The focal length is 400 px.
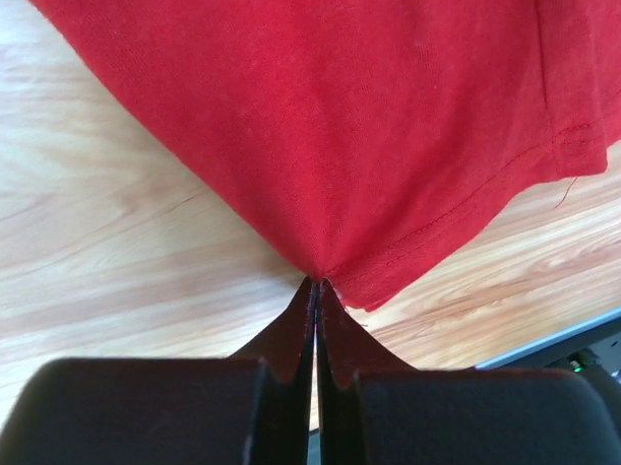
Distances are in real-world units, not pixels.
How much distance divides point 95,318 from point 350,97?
0.10 metres

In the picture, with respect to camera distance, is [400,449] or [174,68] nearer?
[400,449]

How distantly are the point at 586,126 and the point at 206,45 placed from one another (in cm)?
14.0

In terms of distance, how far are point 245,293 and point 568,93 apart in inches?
5.30

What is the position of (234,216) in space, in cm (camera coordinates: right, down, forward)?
(-2.3, -0.5, 12.2)

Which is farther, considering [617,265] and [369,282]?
[617,265]

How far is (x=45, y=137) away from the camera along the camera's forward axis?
92mm

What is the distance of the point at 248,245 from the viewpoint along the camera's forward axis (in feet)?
0.43

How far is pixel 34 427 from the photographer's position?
30 millimetres

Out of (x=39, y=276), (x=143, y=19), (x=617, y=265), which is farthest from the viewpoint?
(x=617, y=265)

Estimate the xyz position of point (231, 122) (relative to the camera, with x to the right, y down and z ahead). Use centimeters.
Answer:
(-2.0, -2.8, 10.3)

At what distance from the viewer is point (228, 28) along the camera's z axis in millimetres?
90

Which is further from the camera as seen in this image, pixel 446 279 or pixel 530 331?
pixel 530 331

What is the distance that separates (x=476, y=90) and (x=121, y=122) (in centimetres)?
10.5

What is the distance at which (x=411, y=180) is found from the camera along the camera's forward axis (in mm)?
135

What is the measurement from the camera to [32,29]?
0.265ft

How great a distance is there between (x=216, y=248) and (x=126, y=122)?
0.05m

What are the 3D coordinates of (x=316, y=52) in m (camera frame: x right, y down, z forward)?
(0.002, -0.046, 0.100)

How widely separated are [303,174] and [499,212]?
99 millimetres

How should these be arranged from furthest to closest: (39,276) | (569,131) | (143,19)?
(569,131), (39,276), (143,19)

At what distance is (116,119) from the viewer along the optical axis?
95mm

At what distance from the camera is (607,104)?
150 mm

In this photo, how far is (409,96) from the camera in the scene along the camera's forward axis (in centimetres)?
11.7
